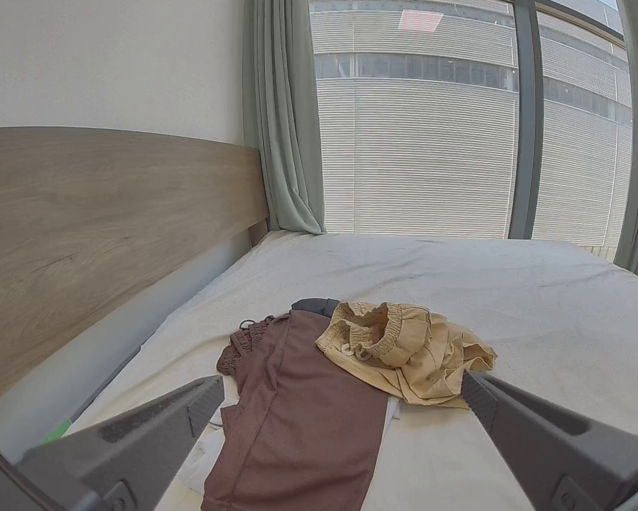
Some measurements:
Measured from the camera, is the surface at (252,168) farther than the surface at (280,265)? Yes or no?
yes
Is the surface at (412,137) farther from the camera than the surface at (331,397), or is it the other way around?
the surface at (412,137)
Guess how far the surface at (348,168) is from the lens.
around 57.3 in
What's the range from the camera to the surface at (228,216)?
around 40.4 in
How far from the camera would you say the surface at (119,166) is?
around 19.6 in
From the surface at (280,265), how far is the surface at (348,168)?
around 31.3 in
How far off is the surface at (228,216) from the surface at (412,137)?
around 44.0 in
